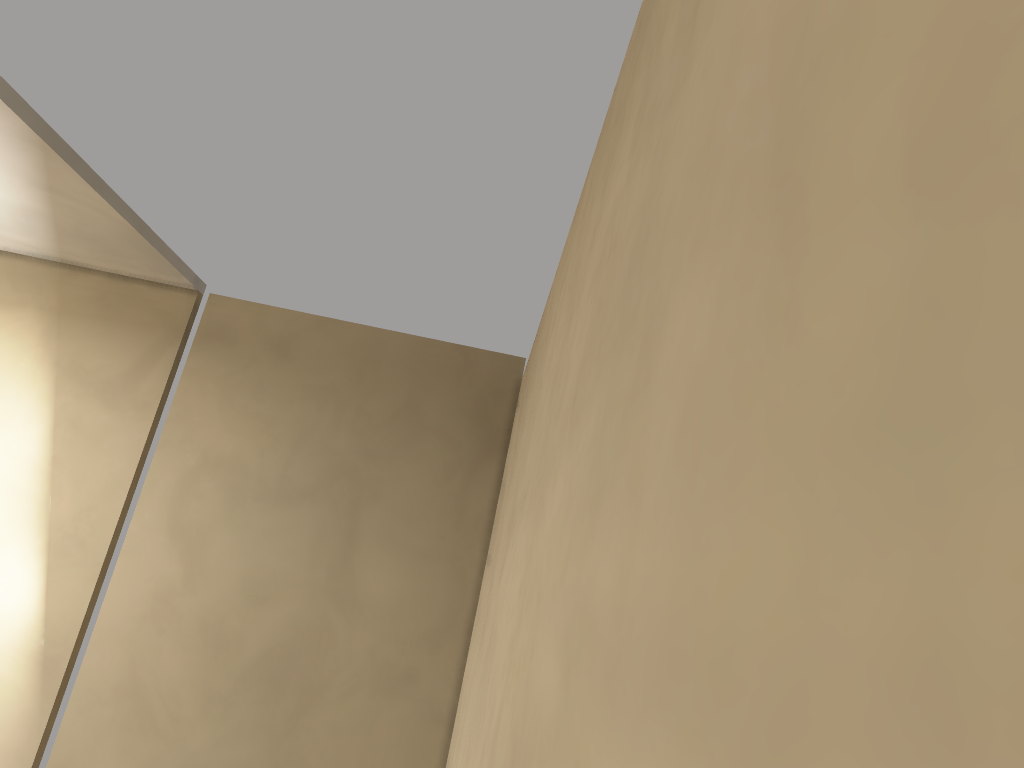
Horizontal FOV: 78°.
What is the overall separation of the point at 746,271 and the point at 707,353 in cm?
4.2

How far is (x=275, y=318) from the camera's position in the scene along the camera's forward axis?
283.7 cm

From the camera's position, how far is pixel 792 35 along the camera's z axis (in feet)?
0.83

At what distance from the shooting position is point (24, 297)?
278.4 centimetres

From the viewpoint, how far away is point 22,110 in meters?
1.71

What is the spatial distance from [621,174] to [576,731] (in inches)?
22.33

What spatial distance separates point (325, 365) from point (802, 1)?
8.912ft

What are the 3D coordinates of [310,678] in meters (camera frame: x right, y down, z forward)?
(-0.787, 1.151, 2.477)

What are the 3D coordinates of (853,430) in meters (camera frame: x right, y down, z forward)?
(0.083, 0.011, 0.153)

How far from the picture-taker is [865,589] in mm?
136

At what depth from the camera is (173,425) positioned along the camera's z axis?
2687mm

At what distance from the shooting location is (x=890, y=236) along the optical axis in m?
0.15

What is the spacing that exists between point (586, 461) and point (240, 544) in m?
2.42

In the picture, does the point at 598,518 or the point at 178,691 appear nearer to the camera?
the point at 598,518

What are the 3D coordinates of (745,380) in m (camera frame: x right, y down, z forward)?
(0.084, -0.001, 0.228)

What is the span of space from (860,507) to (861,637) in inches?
1.10

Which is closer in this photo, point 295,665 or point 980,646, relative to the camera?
point 980,646

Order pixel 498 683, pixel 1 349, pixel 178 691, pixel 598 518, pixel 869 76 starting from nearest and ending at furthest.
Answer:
pixel 869 76
pixel 598 518
pixel 498 683
pixel 178 691
pixel 1 349

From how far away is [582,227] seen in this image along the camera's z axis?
1.13m

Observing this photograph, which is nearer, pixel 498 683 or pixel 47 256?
pixel 498 683

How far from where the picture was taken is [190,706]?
242.5 cm

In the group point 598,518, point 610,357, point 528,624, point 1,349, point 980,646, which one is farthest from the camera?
point 1,349

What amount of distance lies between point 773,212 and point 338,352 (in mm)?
2726
